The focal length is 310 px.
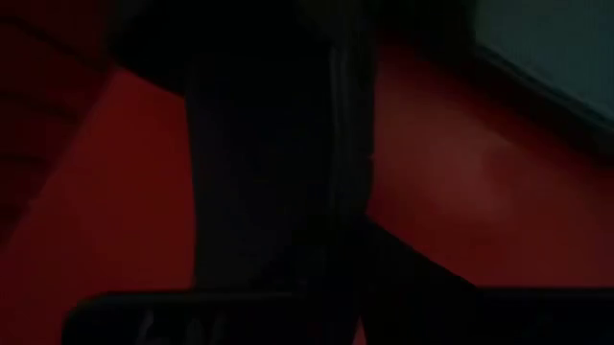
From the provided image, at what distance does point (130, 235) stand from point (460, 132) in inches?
6.95

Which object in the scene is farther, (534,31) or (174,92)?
(174,92)

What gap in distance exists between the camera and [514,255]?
0.431 ft

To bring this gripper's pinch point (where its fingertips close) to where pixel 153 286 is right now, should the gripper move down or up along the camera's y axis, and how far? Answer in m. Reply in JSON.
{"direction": "down", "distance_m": 0.039}

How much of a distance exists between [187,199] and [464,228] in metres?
0.137

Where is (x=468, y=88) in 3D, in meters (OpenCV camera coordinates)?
(0.074, -0.040, 0.143)

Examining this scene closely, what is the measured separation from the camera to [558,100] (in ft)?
0.378

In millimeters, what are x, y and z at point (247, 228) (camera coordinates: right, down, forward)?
(-29, 25, 147)

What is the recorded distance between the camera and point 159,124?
0.174m

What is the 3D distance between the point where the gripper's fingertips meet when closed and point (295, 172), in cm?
4.1

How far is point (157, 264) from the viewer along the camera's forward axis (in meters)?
0.163

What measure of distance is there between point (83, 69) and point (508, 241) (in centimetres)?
23.7

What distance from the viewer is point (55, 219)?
18.1 centimetres

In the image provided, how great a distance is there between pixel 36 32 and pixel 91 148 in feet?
0.205

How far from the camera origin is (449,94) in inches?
5.67

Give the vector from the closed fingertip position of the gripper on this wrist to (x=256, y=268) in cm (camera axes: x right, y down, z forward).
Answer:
(-3.4, 2.4, 3.4)

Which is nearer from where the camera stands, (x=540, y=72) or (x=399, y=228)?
(x=540, y=72)

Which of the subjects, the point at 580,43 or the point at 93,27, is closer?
the point at 580,43

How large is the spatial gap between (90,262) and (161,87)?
105 mm

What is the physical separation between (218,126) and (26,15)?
0.102m

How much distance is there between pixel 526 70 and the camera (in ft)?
0.383

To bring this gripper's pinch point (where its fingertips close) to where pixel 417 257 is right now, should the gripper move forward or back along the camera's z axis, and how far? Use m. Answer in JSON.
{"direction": "back", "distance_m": 0.039}

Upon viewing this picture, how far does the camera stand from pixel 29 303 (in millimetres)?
177

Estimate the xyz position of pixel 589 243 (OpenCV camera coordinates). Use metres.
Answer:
(0.116, 0.028, 0.127)

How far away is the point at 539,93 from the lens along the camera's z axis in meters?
0.118
